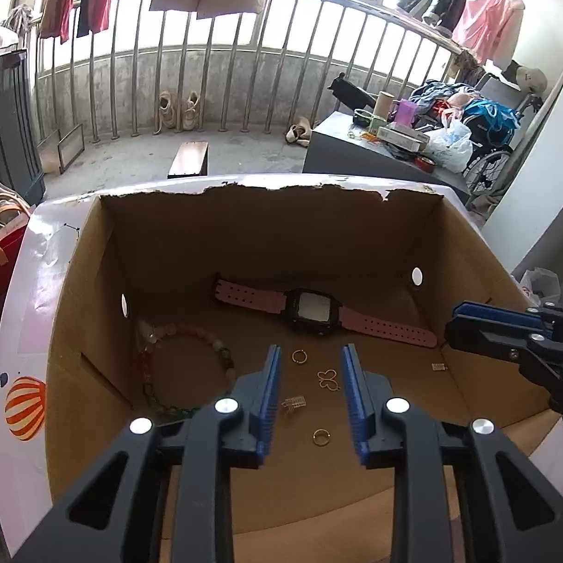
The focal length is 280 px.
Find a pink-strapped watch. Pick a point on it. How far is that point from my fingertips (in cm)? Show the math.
Where the fingertips would meet: pixel (312, 358), depth ≈ 13.1 cm
Pink-strapped watch: pixel (311, 311), depth ≈ 24.3 cm
Forward = object depth − fingertip depth = 24.3 − 13.1 = 11.2 cm
Right of the fingertips ≈ -0.1 cm
Down from the fingertips ≈ -1.1 cm
Straight-line distance = √(forward² + right² + down²) = √(11.2² + (-0.1)² + (-1.1)²) = 11.3 cm
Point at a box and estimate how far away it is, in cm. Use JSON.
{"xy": [103, 261], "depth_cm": 14.6}
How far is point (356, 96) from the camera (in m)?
1.10
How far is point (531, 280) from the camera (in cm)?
102.1
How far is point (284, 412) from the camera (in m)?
0.20
